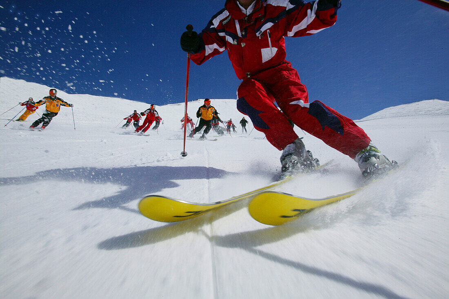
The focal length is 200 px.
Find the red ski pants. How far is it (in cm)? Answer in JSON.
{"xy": [294, 111], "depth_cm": 144.3}
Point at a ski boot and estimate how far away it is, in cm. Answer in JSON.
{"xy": [373, 162], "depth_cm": 115.3}
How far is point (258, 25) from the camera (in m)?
1.569
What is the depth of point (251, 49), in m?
1.625
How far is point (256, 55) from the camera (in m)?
1.628
